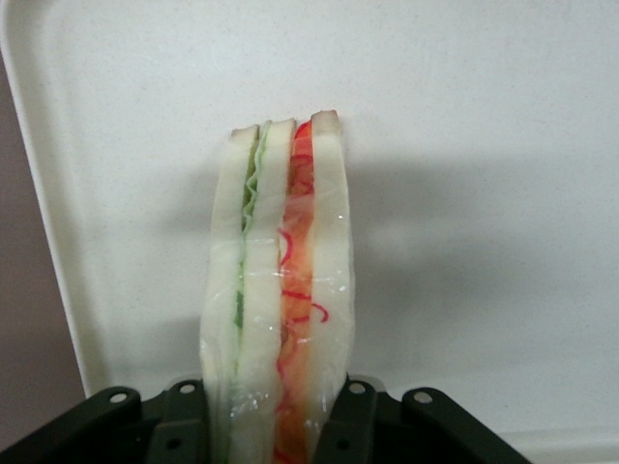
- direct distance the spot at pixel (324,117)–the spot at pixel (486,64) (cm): 7.7
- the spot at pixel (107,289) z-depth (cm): 18.4
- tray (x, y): (484,145)
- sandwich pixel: (281,291)
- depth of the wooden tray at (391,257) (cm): Not in the image
